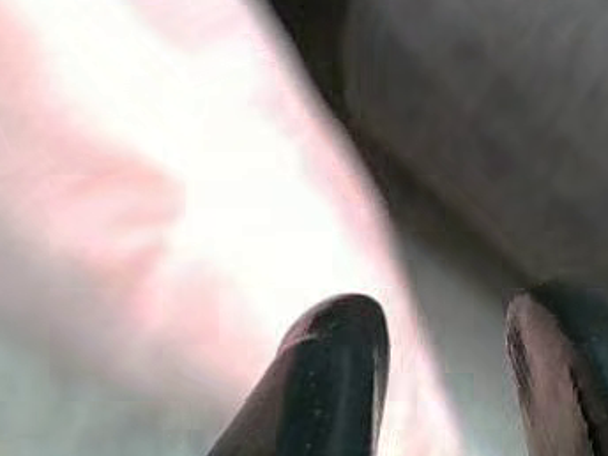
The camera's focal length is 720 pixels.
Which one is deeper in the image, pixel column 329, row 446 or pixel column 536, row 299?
Pixel column 536, row 299.

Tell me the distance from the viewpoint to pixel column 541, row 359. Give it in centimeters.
8.0 cm.

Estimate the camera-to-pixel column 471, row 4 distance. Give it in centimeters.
42.0 cm.

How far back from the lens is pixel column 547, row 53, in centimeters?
40.2 cm.

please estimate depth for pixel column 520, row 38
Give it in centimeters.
40.8 cm.

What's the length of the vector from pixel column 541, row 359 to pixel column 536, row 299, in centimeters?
0.8 cm.

